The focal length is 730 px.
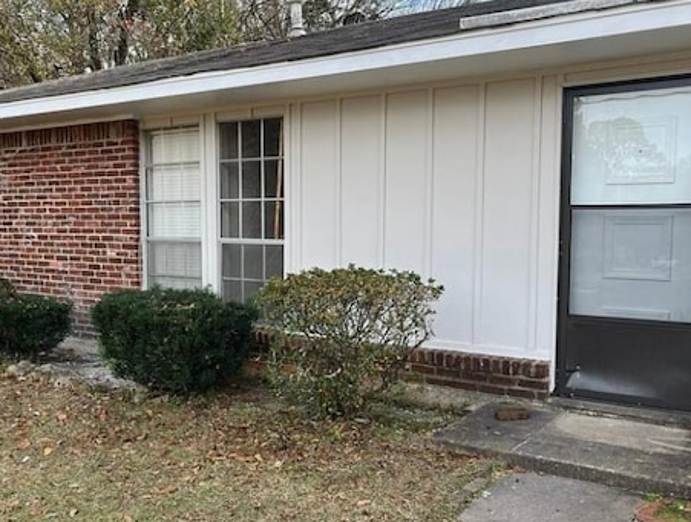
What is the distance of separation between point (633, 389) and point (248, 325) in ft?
9.64

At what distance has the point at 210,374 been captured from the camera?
5.65 metres

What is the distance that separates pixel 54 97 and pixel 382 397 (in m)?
4.57

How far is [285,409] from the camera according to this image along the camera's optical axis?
542 centimetres

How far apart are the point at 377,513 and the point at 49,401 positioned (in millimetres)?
3370

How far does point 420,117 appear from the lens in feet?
18.9

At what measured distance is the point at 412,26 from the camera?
6331 mm

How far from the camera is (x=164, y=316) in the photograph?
5.46 m

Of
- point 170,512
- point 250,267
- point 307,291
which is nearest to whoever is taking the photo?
point 170,512

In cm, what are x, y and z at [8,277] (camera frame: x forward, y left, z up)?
(879, 409, -21)

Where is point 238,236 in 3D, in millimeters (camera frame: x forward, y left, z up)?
(7016, 1031, 233)

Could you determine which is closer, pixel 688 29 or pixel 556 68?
pixel 688 29

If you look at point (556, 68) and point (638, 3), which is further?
point (556, 68)

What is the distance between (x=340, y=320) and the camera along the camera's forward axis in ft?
15.7

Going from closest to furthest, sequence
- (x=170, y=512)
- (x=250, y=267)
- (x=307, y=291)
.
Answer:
(x=170, y=512), (x=307, y=291), (x=250, y=267)

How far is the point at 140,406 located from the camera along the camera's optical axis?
561 centimetres

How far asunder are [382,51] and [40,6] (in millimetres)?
13858

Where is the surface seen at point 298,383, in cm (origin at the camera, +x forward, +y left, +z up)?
(491, 32, -83)

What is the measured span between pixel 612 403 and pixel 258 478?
2.59 meters

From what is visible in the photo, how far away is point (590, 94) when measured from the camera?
16.7ft

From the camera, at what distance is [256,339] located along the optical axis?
6507mm

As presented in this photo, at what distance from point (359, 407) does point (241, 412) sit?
3.05 ft
